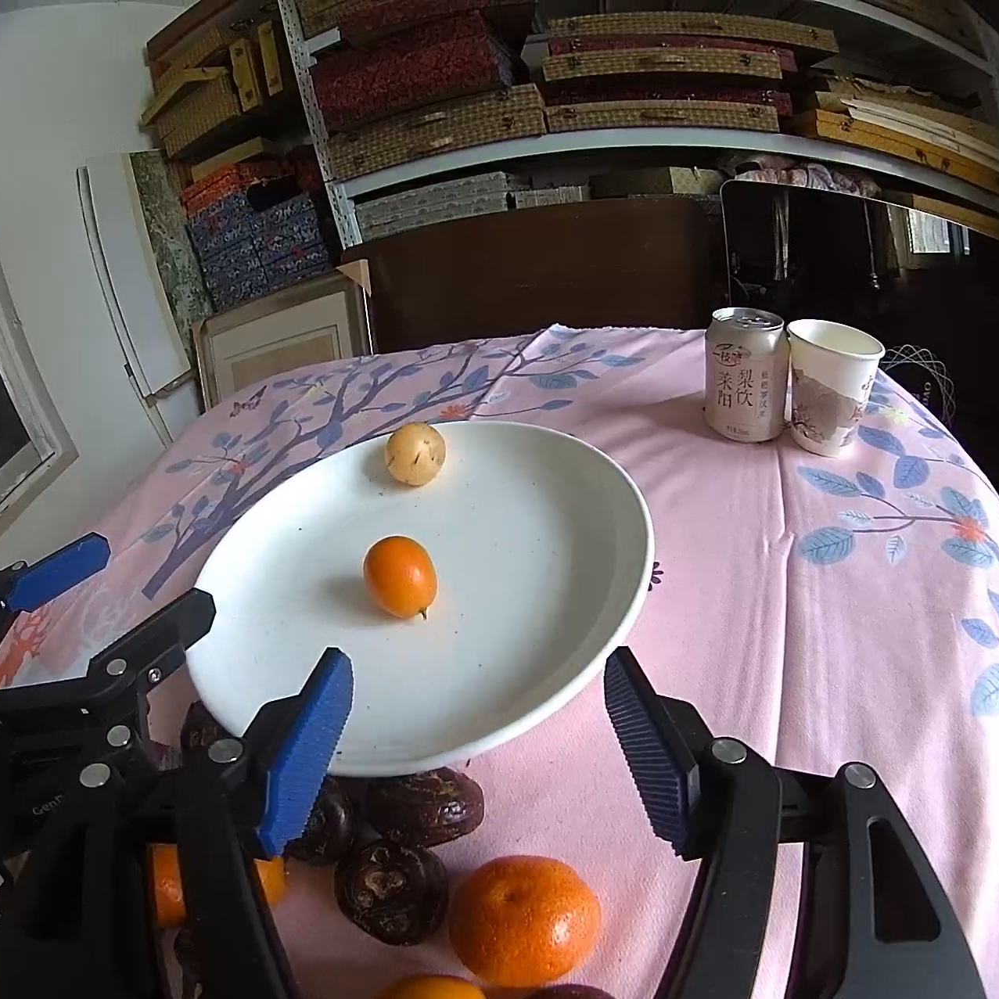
Q1. If the image is read out row by row starting from the top, is the paper cup reached before the small orange at (400,577)?
A1. yes

Q2. If the robot finishes with the paper cup and moves on to the small orange at (400,577), is its sideways motion in the image to the right or left?
A2. left

Q3. Suppose the camera were aimed squarely at the paper cup. Which way, right or left, should it pan to center the small orange at (400,577)?
A3. left

Q4. With y pointing up, when moving the mouse from the paper cup to the small orange at (400,577), is the vertical offset positive or negative?
A4. negative

